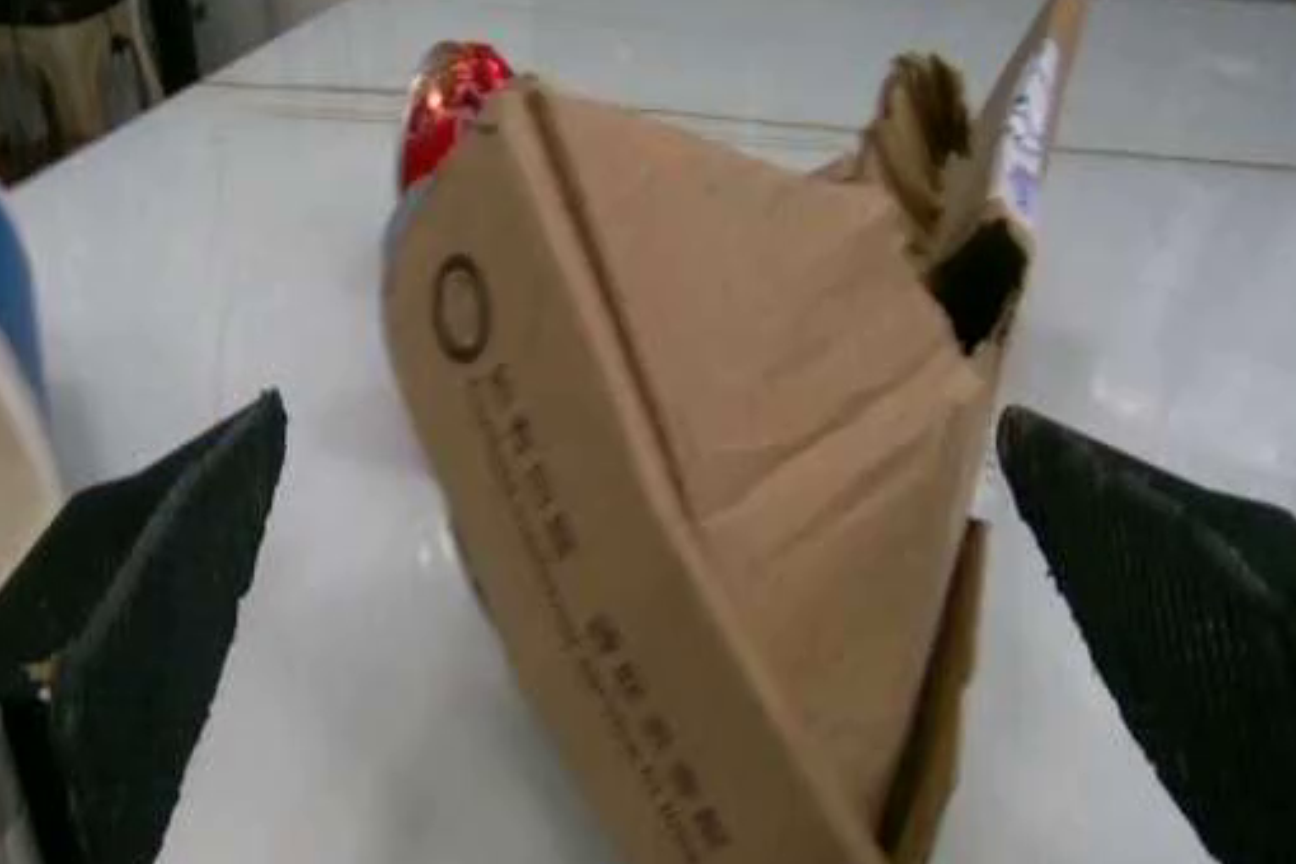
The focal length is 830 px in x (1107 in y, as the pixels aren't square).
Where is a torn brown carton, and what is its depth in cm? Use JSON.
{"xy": [697, 372], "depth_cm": 10.3}
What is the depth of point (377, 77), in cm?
42.9
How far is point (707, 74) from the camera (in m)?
0.44
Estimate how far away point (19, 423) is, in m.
0.13
